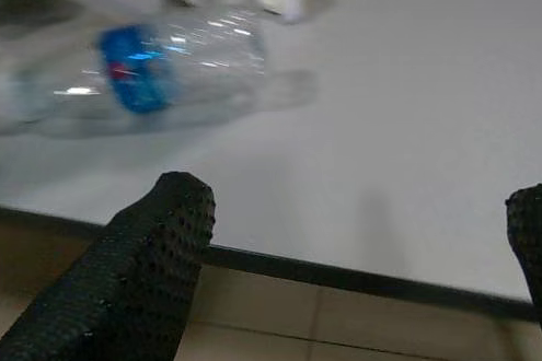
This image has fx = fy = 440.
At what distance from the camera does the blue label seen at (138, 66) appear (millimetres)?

Approximately 246mm

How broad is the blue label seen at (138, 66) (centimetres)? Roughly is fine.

Approximately 3cm

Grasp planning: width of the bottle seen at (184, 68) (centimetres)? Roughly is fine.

Approximately 6cm

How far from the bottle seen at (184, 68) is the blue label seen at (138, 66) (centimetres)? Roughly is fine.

Approximately 3cm

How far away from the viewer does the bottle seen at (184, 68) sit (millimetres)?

Approximately 263mm

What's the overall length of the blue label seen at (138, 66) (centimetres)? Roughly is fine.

Approximately 5cm

